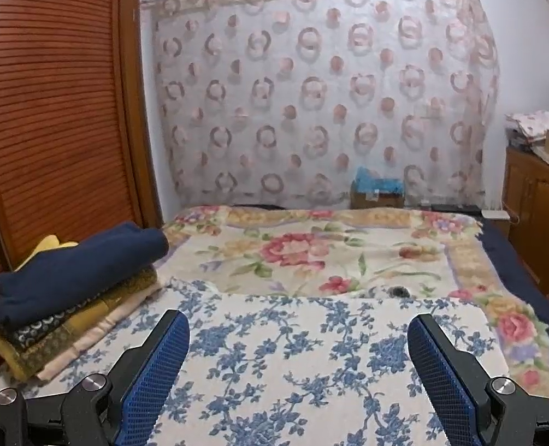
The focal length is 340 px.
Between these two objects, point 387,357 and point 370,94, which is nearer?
point 387,357

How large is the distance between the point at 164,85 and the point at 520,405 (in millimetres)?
2481

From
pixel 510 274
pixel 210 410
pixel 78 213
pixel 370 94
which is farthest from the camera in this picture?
pixel 370 94

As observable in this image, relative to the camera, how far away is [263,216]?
1.537m

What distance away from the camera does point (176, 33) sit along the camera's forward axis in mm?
2003

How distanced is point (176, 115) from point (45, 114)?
4.597 feet

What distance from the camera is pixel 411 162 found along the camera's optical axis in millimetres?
1991

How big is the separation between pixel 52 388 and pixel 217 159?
2068 millimetres

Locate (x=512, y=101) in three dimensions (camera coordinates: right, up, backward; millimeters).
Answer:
(1525, 802, -1680)

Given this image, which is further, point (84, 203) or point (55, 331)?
point (84, 203)

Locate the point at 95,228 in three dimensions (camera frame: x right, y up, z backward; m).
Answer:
(-0.692, -0.020, -1.174)

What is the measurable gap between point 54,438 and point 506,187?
7.987 feet

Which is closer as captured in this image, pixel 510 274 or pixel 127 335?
pixel 127 335

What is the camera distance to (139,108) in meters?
2.093

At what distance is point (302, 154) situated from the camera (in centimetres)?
215.0

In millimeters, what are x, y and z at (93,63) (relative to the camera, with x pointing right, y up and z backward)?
(-717, 618, -1074)

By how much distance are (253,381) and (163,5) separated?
2.478 meters

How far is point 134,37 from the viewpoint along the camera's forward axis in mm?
1896

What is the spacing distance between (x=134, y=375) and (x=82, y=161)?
124.3cm

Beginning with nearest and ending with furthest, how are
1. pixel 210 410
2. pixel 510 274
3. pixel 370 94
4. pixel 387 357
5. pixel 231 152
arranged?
pixel 210 410, pixel 387 357, pixel 510 274, pixel 370 94, pixel 231 152

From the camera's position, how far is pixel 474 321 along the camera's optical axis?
0.379 meters

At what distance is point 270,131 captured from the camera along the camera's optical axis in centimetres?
213.6

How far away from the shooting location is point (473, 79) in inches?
66.45
